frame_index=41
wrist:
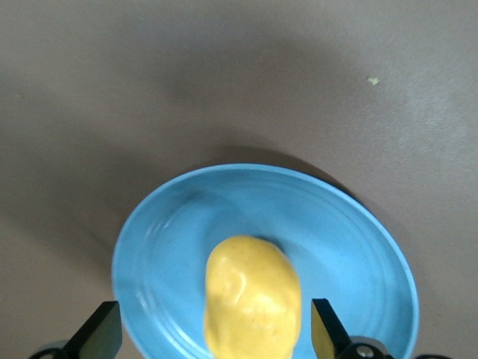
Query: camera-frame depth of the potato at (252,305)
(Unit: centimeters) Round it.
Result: 17
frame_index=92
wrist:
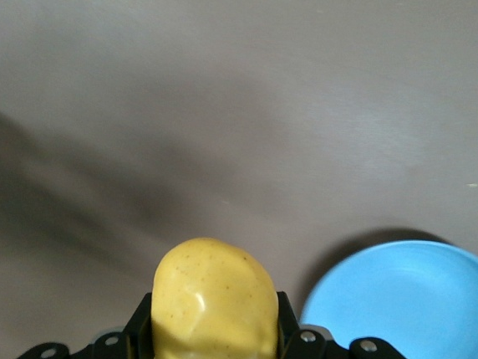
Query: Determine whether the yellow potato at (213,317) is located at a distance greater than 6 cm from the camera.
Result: yes
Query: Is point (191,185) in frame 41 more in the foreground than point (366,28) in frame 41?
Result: no
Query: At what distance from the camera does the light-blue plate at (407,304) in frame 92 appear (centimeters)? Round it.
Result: 32
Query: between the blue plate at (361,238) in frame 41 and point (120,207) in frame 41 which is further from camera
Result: point (120,207) in frame 41
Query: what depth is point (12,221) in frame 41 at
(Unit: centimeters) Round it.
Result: 26
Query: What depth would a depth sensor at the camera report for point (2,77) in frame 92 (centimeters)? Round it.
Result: 32
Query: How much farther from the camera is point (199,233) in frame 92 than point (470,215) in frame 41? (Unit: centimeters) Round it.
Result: 15
